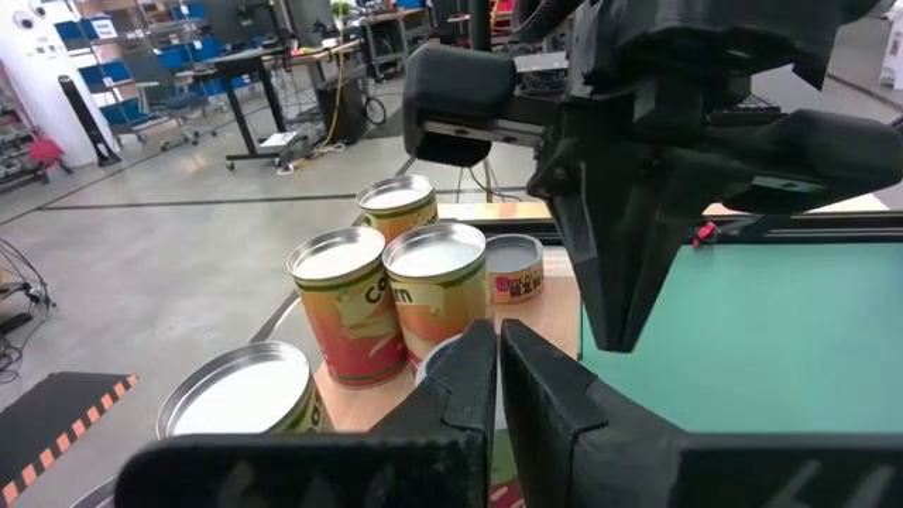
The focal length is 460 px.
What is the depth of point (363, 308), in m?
0.301
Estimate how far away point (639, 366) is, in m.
0.501
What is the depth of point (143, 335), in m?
2.178
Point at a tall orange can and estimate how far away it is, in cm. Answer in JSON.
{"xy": [336, 270], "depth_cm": 29.6}
